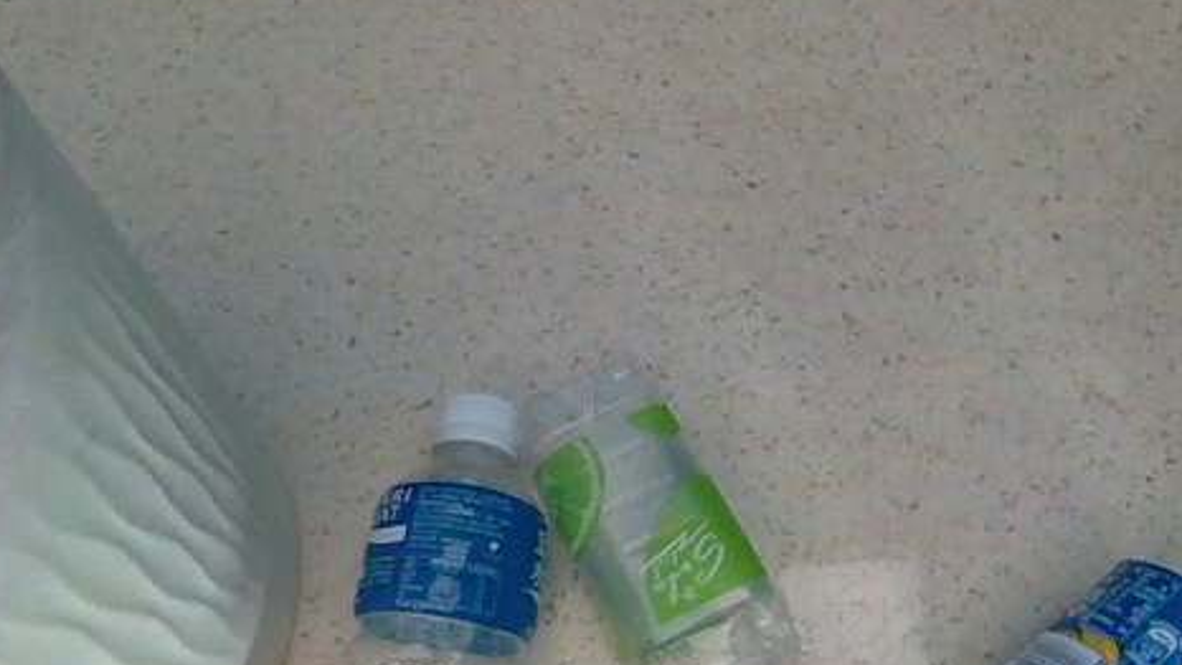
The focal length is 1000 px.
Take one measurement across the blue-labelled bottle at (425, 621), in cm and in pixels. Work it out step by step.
Real span ~ 6.0 cm
Edge pixels: (357, 609), (531, 641)
Span in the image = sqrt((531 - 357)**2 + (641 - 609)**2) = 177 px
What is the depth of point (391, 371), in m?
0.43
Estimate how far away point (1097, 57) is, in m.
0.48
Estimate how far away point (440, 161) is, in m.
0.48
